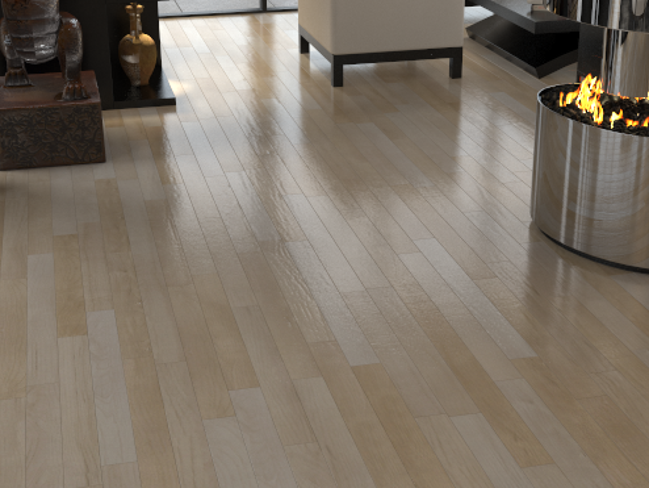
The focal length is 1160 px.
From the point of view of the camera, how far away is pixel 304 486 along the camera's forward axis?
3056mm

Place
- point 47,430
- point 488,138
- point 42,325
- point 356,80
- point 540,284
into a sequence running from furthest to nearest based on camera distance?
point 356,80, point 488,138, point 540,284, point 42,325, point 47,430

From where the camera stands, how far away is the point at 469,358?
3717mm

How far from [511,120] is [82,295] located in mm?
2912

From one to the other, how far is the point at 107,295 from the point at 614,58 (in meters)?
2.06

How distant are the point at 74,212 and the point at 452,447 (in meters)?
2.40

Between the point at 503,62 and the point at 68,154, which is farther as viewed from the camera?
the point at 503,62

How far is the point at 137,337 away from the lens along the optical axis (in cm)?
388

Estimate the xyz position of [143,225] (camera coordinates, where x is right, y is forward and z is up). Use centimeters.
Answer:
(-76, 485, 8)

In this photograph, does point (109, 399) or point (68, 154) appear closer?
point (109, 399)

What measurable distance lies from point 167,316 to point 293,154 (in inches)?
74.1

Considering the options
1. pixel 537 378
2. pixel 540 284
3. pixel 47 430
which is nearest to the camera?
pixel 47 430

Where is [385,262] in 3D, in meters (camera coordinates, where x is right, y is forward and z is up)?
(0.23, 4.46, -0.07)

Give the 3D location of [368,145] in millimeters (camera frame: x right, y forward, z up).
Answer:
(221, 5866, 497)

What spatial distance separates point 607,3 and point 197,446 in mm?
2114

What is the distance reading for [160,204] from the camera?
5.09 metres

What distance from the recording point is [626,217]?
4.26 metres

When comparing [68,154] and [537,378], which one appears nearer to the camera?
[537,378]

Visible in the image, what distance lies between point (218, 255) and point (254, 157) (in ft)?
4.14

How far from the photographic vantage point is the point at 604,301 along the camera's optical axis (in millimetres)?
4104

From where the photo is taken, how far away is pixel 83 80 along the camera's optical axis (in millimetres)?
5915

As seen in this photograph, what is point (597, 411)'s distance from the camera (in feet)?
11.2

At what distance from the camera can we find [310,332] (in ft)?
12.8
